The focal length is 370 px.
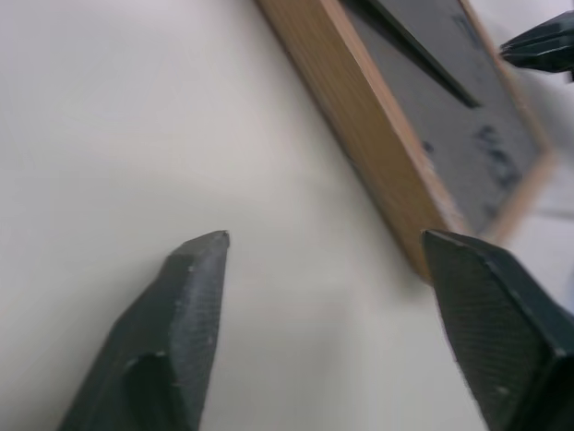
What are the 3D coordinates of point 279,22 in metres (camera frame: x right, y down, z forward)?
(-0.003, -0.075, 0.141)

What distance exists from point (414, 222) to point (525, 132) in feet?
0.47

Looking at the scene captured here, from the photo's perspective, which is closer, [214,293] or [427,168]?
[214,293]

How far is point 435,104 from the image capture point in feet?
0.54

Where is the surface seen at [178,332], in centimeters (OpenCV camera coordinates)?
(-1.8, 2.0, 6.1)

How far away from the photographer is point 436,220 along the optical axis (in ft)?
0.42

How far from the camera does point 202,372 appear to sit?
7.1cm

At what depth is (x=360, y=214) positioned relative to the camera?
0.484 ft

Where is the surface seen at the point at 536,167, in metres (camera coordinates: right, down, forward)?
(0.149, -0.029, 0.216)

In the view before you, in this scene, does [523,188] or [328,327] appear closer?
[328,327]

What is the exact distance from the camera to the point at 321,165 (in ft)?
0.47

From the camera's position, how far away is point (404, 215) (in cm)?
13.9

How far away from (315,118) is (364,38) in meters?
0.04

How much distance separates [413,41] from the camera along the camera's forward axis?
16.6 centimetres

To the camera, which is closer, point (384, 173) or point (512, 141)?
point (384, 173)

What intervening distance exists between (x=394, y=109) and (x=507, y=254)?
7.3 cm

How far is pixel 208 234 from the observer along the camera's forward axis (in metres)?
0.09

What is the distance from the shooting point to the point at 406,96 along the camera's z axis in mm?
150

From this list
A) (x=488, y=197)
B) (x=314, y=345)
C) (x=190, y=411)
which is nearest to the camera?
(x=190, y=411)

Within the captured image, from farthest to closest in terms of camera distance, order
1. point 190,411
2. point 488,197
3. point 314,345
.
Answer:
1. point 488,197
2. point 314,345
3. point 190,411

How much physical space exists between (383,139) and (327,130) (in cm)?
2.8

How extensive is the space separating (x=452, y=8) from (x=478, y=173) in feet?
0.37

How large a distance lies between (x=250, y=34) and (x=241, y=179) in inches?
2.50
